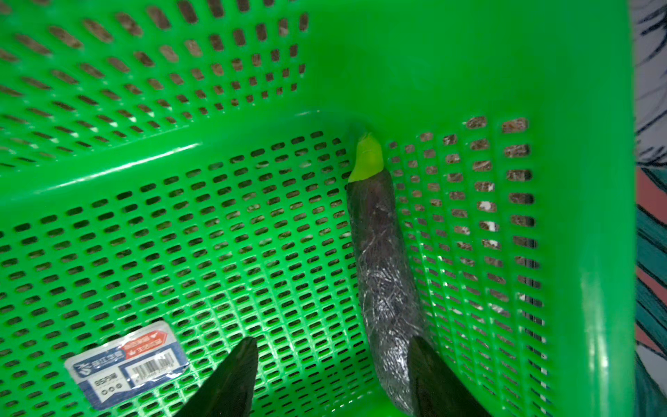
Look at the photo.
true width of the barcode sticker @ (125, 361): 3.5 centimetres
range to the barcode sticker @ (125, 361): 13.5 centimetres
